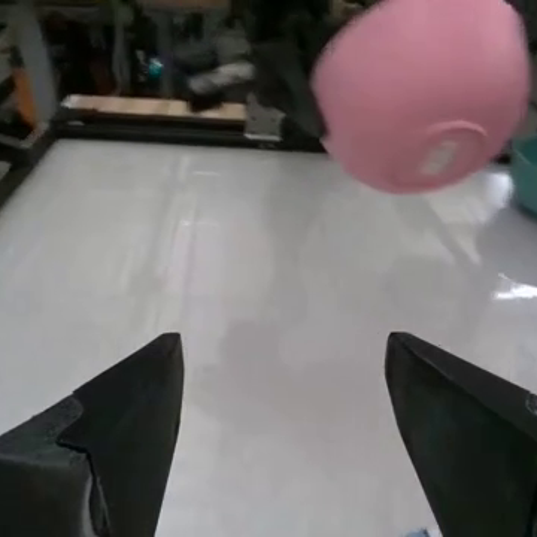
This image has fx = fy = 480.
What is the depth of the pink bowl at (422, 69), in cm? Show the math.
True span ≈ 13.3 cm
Edge pixels: (316, 96), (528, 96)
Span in the image = 528 - 316 = 212 px
Distance from the camera = focal length × true span / span in the image = 480 × 13.3 / 212 = 30.1 cm
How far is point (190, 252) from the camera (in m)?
0.520
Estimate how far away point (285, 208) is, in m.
0.601
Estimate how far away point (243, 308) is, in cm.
45.6
